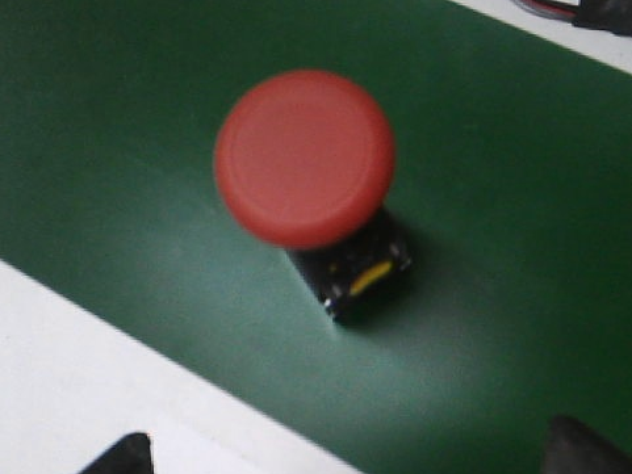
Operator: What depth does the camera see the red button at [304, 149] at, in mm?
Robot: 133
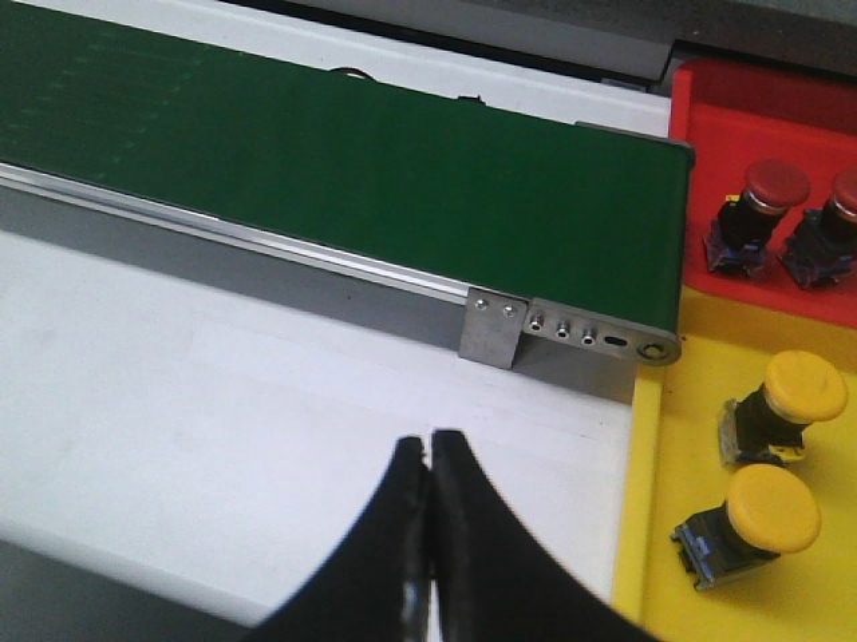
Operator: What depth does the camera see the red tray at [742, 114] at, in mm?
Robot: 553
